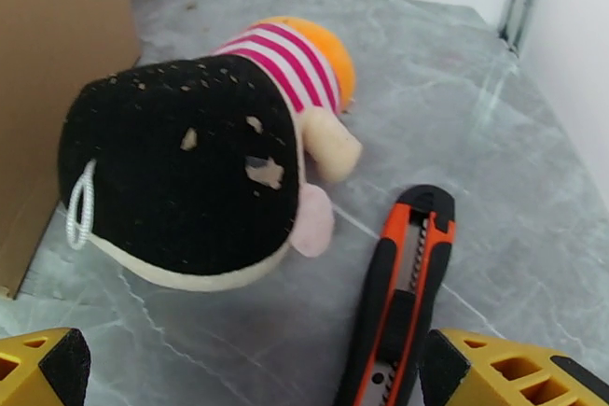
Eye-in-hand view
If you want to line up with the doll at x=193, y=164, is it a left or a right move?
left
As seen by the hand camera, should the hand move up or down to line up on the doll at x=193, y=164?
up
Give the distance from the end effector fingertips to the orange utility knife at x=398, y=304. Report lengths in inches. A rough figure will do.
~4 inches
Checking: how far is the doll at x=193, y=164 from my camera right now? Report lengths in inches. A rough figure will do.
~5 inches
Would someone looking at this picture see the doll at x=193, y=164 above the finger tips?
yes
